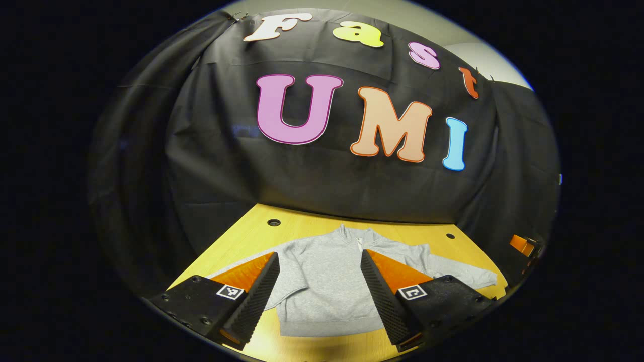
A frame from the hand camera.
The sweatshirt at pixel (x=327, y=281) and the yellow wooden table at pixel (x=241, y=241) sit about 11.5 inches from each other.
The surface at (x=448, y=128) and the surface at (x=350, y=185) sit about 21.4 inches from each other.
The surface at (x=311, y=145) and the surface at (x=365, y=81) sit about 13.7 inches from each other.
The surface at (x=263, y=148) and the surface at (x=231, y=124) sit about 7.1 inches from each other.
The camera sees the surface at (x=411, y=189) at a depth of 24.2 inches.
